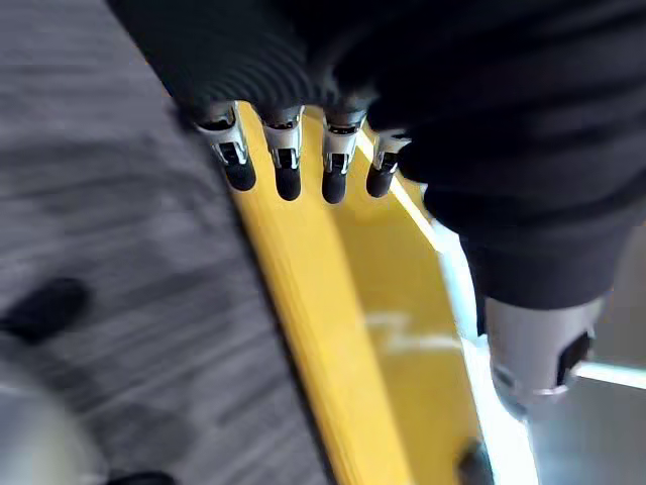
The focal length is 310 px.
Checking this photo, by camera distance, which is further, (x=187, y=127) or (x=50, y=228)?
(x=187, y=127)

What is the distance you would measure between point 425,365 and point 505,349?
0.615 meters

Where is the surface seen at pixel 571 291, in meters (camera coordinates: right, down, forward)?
(0.094, 0.012, 0.123)

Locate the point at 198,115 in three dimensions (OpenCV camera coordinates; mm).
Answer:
(-64, -70, 154)

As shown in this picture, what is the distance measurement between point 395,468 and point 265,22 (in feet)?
2.548

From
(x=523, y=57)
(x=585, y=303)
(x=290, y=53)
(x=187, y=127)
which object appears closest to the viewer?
(x=523, y=57)

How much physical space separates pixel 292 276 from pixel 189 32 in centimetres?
44.3

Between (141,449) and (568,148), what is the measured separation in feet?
2.257

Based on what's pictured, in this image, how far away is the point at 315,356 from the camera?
557 millimetres

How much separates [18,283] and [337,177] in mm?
520

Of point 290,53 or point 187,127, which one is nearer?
point 290,53

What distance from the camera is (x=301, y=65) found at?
0.107m

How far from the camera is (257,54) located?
0.345ft

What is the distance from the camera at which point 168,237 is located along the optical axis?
0.575 metres

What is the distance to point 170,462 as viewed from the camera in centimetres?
56.3

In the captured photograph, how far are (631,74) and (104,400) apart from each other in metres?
0.671

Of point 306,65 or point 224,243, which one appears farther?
point 224,243

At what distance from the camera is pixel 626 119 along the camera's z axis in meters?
0.081

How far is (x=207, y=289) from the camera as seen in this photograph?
0.614 metres

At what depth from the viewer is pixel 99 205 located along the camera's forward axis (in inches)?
20.37

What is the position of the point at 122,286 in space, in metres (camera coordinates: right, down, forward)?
(-0.345, 0.044, 0.531)

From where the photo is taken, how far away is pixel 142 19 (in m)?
0.097

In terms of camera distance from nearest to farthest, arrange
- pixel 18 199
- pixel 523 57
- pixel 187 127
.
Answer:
pixel 523 57 → pixel 18 199 → pixel 187 127
